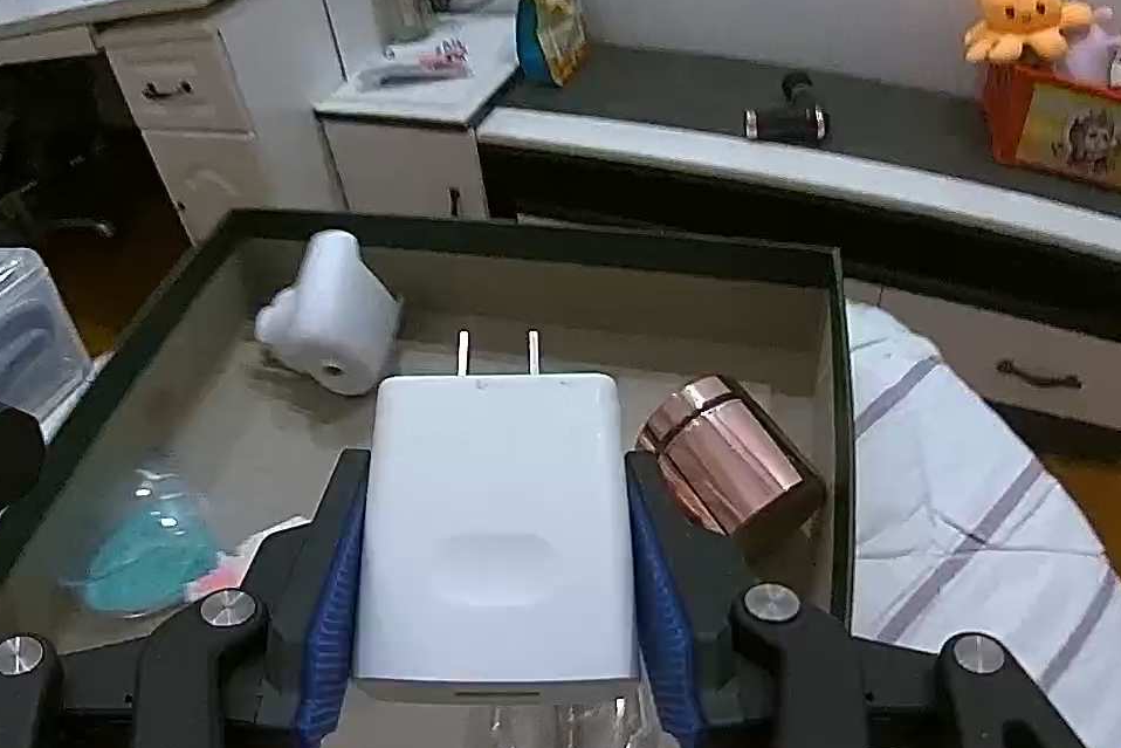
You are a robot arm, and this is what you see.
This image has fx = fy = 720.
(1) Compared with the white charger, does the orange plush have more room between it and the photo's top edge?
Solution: no
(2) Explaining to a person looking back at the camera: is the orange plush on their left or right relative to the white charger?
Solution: left
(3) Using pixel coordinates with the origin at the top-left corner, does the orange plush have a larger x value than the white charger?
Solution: yes
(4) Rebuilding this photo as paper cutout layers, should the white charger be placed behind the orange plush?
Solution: no
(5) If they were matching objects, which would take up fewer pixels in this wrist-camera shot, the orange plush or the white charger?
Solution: the orange plush
